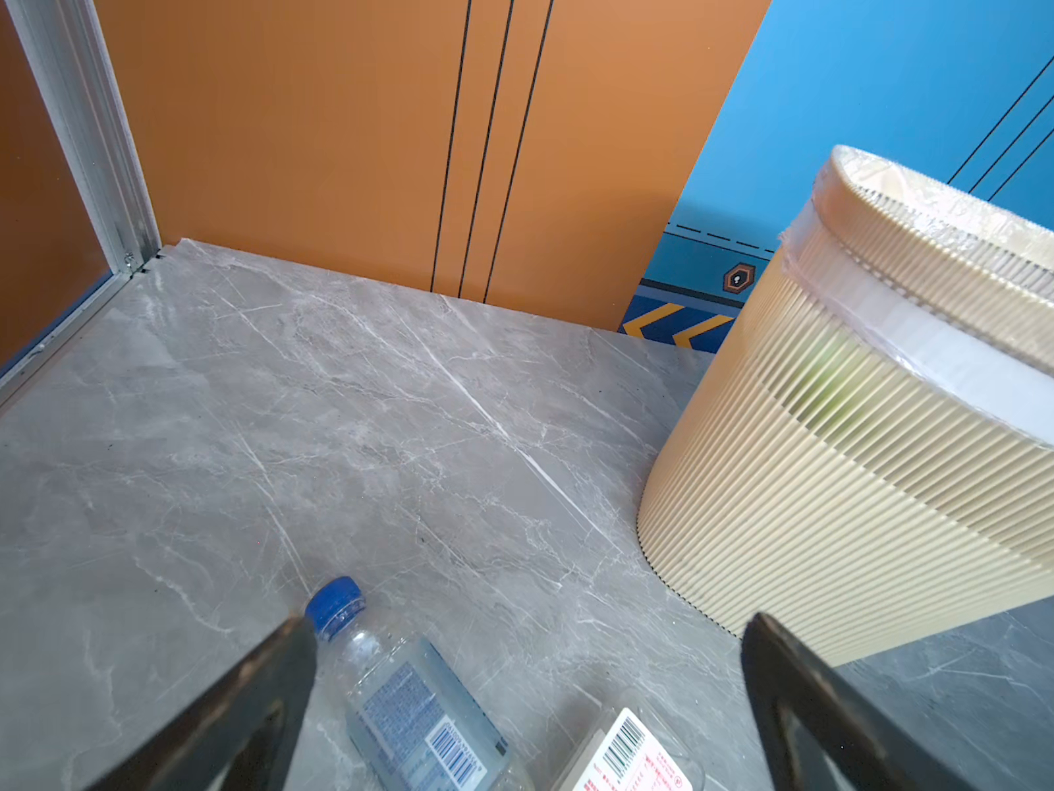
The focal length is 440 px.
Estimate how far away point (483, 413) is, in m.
0.465
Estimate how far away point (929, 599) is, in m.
0.265
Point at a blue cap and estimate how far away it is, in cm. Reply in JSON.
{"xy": [337, 602], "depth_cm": 26.9}
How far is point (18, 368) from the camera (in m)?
0.406
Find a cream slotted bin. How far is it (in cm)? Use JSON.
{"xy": [917, 463], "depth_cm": 22.5}
